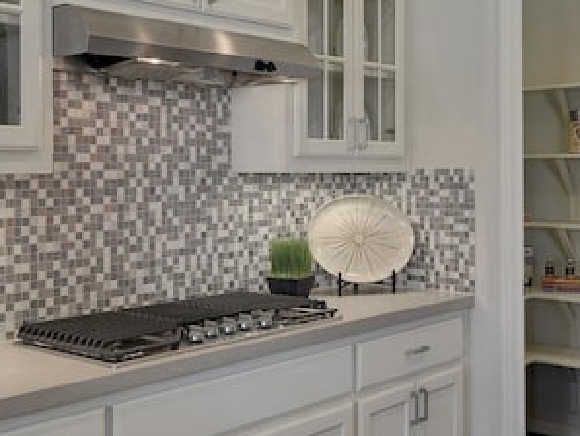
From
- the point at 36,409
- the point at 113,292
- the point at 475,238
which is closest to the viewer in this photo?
the point at 36,409

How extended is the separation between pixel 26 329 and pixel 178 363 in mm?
462

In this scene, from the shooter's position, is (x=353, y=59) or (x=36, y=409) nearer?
(x=36, y=409)

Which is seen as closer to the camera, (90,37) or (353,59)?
(90,37)

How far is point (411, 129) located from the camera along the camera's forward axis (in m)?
3.32

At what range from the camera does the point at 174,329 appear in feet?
7.30

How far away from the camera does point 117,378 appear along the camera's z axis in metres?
1.99

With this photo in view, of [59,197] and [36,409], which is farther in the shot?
[59,197]

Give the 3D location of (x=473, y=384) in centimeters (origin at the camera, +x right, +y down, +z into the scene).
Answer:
(68, 61, 314)

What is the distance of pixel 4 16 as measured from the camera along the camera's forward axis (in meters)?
2.08

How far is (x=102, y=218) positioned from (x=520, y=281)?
150 cm

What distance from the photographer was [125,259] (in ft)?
8.74

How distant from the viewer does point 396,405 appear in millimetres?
2805

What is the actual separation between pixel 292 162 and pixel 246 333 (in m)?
0.73

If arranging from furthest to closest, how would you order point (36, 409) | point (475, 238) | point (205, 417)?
point (475, 238) > point (205, 417) > point (36, 409)

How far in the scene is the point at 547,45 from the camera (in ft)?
13.4

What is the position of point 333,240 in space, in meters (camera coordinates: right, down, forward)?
(0.16, 0.08, 3.11)

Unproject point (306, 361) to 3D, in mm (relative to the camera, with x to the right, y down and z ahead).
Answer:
(51, 407, 2484)

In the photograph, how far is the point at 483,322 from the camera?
10.2 feet

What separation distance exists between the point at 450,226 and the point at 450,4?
845mm

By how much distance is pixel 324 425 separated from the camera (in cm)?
254

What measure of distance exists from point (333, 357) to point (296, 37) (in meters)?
1.00

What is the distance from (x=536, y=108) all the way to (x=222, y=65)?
2.14 metres
